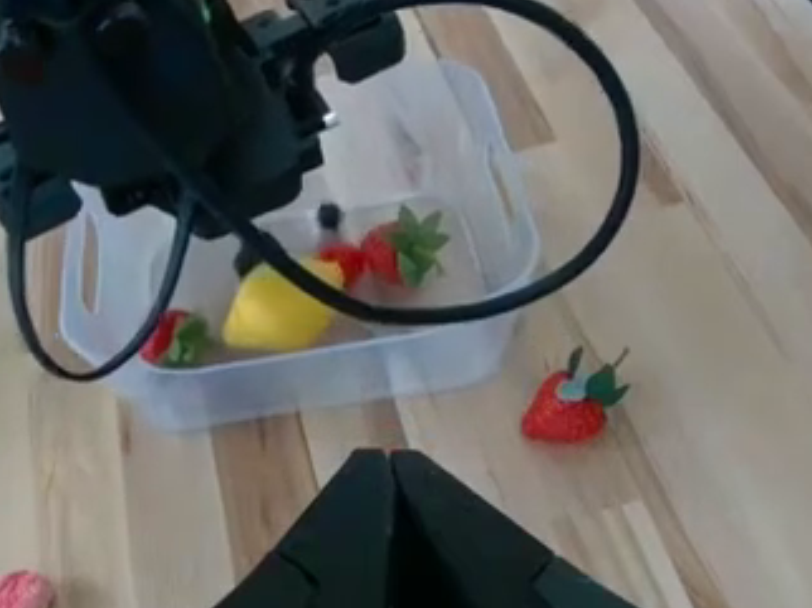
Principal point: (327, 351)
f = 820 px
Operator: Express the yellow toy lemon's location in a fingertip-centered frame whose axes match the camera (x right, y down, z forward). Units: centimetres.
Robot: (-3.2, -3.2, 26.2)
